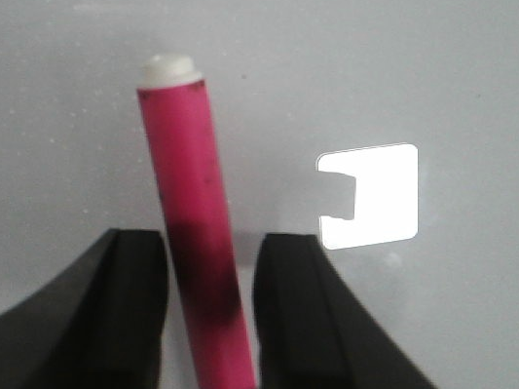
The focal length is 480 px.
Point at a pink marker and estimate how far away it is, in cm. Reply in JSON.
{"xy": [171, 90], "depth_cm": 9.5}
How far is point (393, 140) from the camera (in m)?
0.139
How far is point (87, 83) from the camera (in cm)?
13.1
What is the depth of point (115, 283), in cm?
9.4
